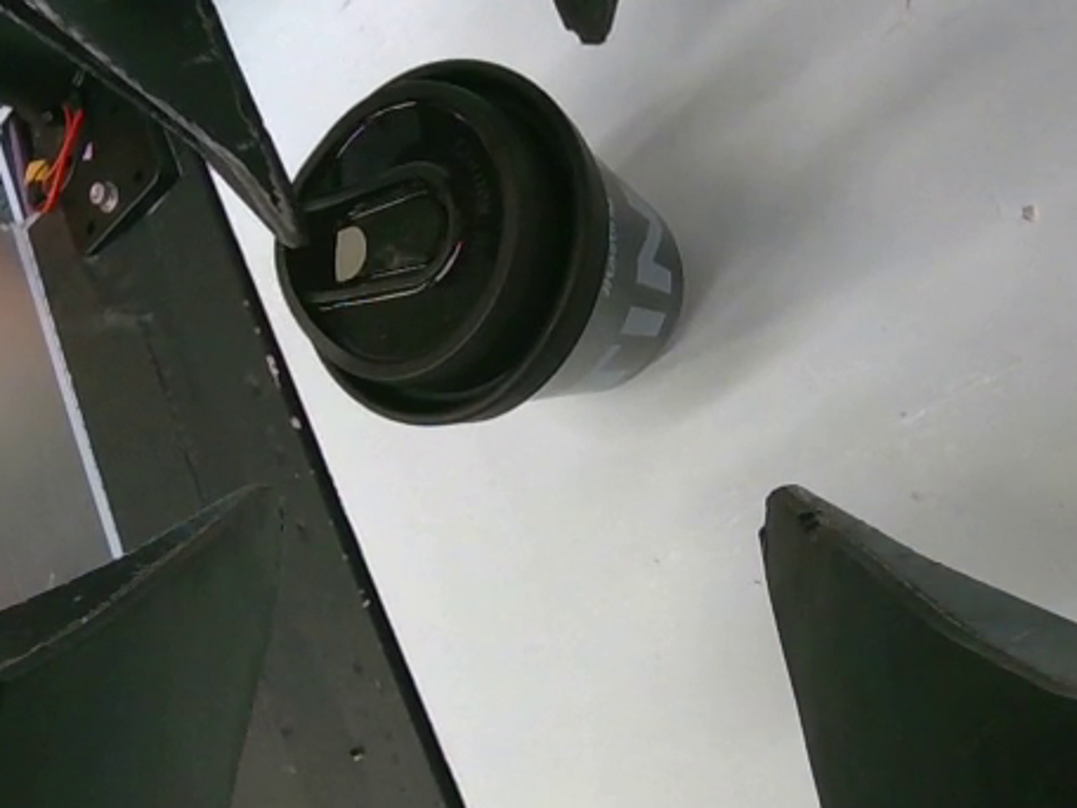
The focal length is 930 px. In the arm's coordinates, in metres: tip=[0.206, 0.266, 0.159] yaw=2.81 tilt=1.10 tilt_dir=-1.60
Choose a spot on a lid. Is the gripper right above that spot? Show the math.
Lid: pixel (414, 284)
Where the gripper would land: (771, 506)
Offset right in the image ≈ -0.048 m
Offset up in the image ≈ 0.050 m
Image right, in the arm's axes = (cos(yaw), sin(yaw)) = (cos(2.81), sin(2.81)) = (-0.946, 0.326)
Image up, in the arm's axes = (-sin(yaw), cos(yaw)) = (-0.326, -0.946)
Move = offset right × image right + offset up × image up = -0.048 × (-0.946, 0.326) + 0.050 × (-0.326, -0.946) = (0.029, -0.063) m
Target = tip + move = (0.206, 0.266) + (0.029, -0.063) = (0.235, 0.203) m
Length of the move = √(0.029² + (-0.063)²) = 0.069 m
Lined up (within 0.02 m)? 0.069 ≥ 0.02, so no
